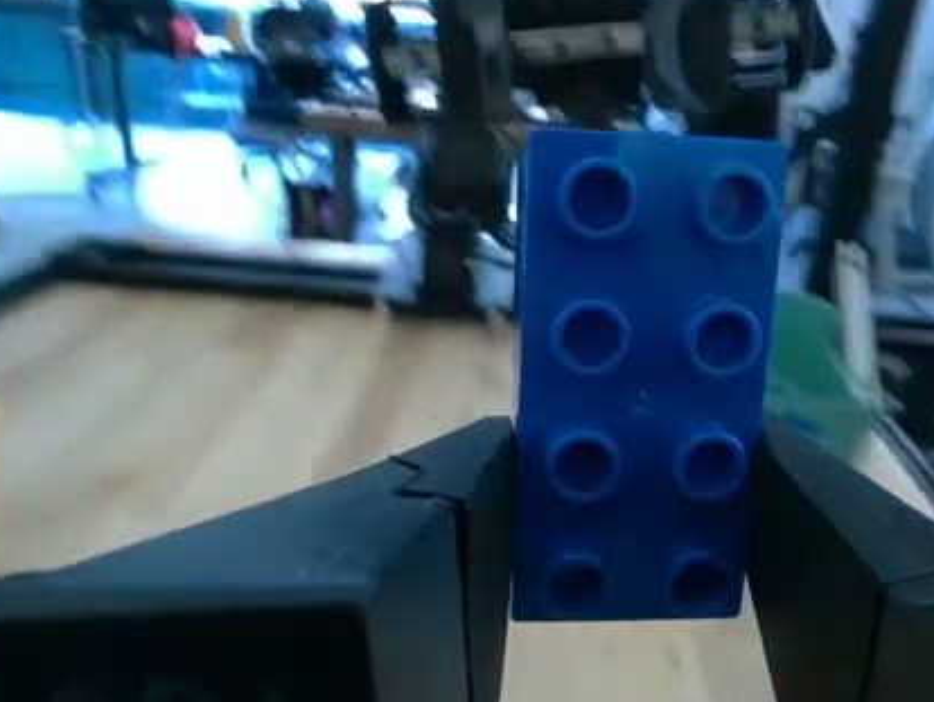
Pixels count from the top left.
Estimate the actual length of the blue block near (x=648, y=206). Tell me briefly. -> About 6.1cm.
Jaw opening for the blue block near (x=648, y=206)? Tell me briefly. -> 3.1cm or so.
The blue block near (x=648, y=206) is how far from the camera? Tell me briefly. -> 9.1cm.
